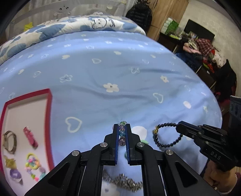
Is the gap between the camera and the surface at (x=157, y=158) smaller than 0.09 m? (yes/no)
yes
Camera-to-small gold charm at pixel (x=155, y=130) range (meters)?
0.190
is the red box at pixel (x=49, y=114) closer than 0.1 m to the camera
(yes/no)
no
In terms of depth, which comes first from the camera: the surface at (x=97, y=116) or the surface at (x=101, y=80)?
surface at (x=97, y=116)
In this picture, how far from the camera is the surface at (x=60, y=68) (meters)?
0.252
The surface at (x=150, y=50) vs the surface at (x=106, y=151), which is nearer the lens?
surface at (x=106, y=151)
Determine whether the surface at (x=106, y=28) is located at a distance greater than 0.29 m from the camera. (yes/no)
yes
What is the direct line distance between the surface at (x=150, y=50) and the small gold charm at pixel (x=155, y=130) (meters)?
0.580
